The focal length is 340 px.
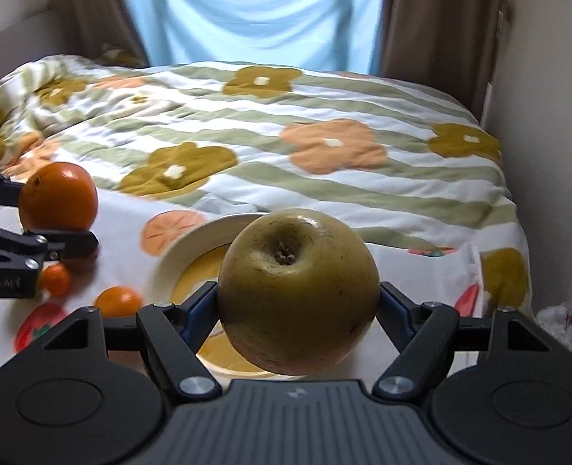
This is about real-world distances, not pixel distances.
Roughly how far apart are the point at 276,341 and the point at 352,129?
34.73 inches

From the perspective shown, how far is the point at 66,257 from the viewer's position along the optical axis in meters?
0.161

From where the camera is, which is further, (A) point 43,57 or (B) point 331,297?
(A) point 43,57

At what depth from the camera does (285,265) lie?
116 mm

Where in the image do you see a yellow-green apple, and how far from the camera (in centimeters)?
(298,286), 10.7 centimeters

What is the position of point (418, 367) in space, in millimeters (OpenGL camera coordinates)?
(28, -29, -64)

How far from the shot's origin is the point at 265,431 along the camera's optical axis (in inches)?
1.91

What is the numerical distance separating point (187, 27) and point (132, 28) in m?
0.310

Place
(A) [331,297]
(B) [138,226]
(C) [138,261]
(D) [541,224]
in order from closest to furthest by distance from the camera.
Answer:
1. (A) [331,297]
2. (C) [138,261]
3. (B) [138,226]
4. (D) [541,224]

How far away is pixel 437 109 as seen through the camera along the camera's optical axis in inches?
40.51

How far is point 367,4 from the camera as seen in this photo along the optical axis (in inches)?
47.83

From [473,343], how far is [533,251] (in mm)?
976

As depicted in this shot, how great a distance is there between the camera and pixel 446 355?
0.073m

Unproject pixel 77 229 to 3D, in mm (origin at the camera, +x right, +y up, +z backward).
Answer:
(-129, 0, -181)

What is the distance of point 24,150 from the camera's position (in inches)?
34.77

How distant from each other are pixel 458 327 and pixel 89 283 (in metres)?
0.381

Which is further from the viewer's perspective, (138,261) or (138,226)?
(138,226)

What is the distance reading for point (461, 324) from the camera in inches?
3.34
